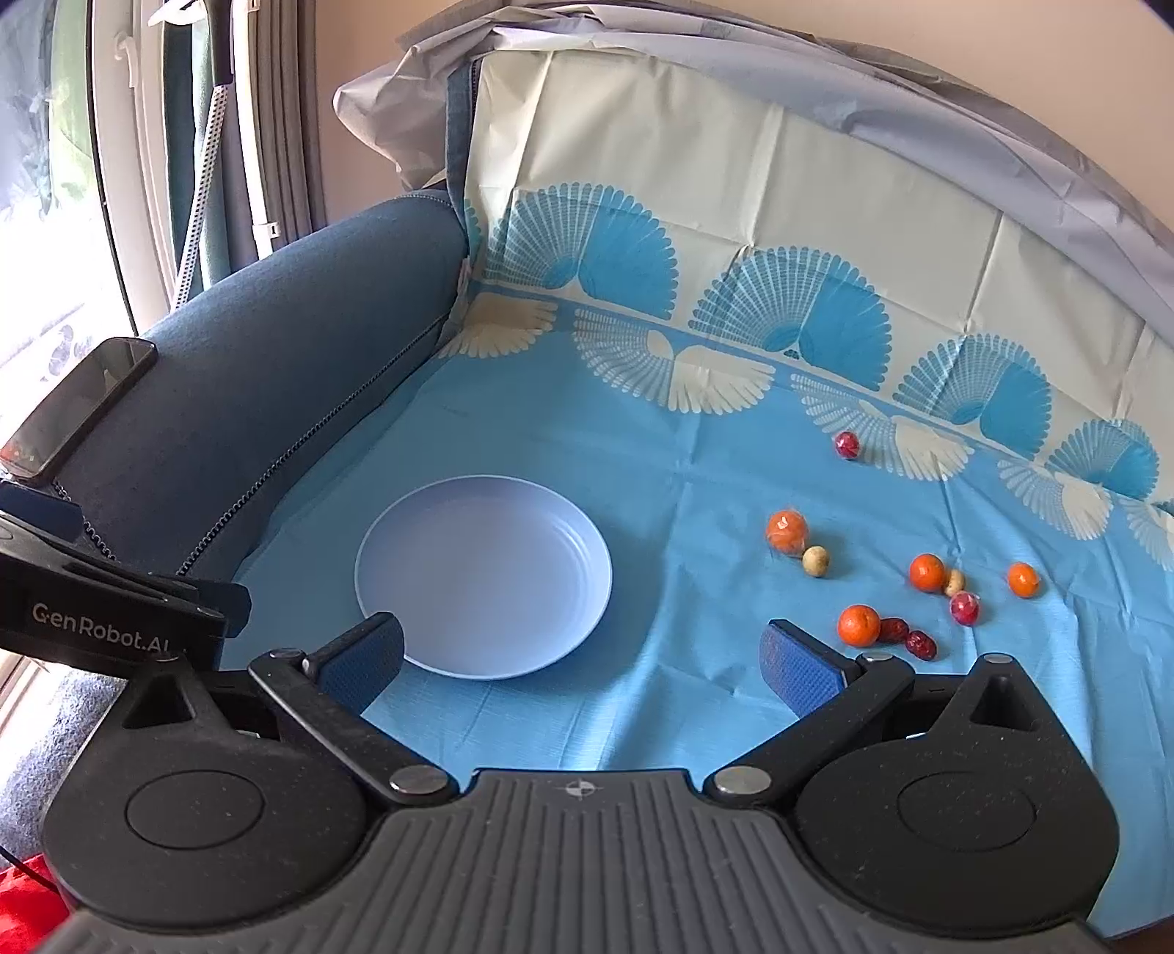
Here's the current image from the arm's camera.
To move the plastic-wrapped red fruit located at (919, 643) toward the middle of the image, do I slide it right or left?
left

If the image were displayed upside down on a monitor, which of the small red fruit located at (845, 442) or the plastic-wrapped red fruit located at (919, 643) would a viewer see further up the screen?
the plastic-wrapped red fruit

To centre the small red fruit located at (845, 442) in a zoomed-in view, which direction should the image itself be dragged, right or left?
left

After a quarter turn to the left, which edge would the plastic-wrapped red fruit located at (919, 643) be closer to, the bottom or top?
top

